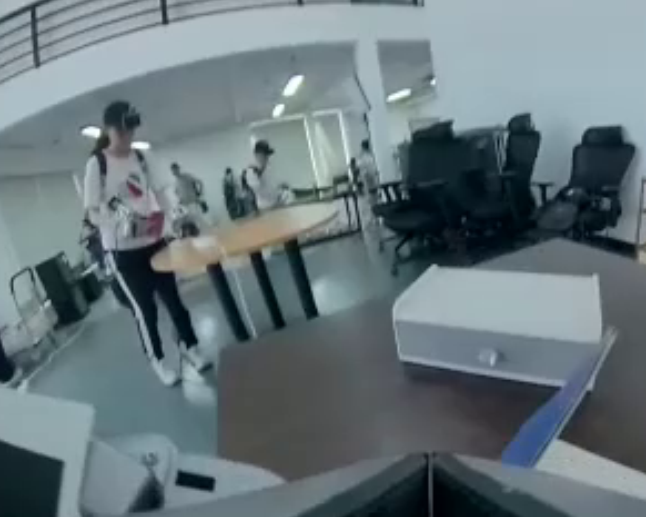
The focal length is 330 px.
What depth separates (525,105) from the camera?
8.392 feet

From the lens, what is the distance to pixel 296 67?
404.1cm

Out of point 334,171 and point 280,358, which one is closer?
point 280,358

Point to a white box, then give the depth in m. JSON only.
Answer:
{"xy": [498, 320], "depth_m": 0.337}

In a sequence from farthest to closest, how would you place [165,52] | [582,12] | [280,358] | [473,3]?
[165,52], [473,3], [582,12], [280,358]

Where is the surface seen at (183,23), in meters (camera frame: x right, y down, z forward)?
(-1.702, -2.612, 3.523)

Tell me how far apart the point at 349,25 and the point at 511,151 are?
259.3 centimetres

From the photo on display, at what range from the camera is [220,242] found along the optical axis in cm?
165.3

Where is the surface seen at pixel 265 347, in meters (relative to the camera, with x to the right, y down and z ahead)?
(-0.100, 0.146, 0.569)

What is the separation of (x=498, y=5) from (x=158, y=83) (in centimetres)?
381.3

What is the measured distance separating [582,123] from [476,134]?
2.941 feet

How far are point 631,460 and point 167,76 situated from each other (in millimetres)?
4893

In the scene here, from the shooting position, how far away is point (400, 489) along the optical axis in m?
0.08

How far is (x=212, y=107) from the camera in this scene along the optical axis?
167.30 inches

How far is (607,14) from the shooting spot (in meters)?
1.61

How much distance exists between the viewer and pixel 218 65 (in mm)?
3853

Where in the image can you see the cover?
[576, 387]

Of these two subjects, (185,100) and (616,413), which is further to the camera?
(185,100)

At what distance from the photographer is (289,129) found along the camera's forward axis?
446.7cm
